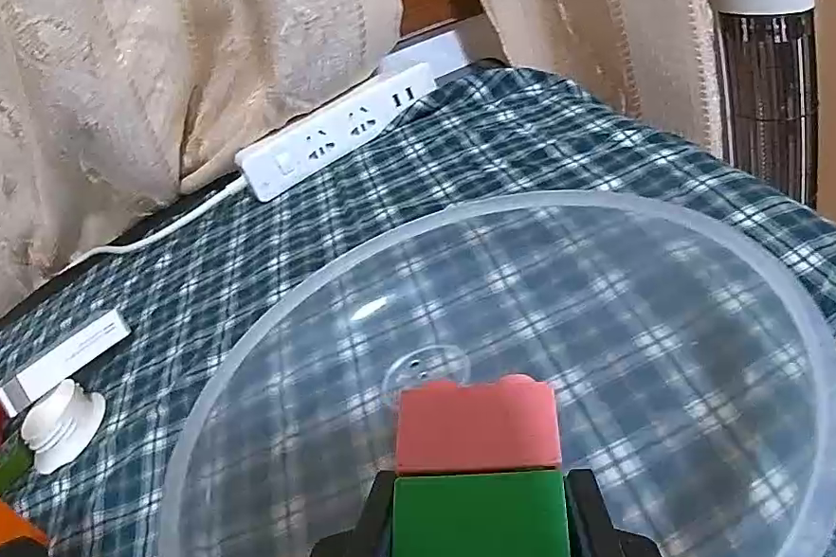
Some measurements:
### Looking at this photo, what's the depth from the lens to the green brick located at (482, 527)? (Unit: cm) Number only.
10.0

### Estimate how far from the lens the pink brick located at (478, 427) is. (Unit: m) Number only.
0.112

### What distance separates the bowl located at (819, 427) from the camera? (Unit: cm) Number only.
12.8

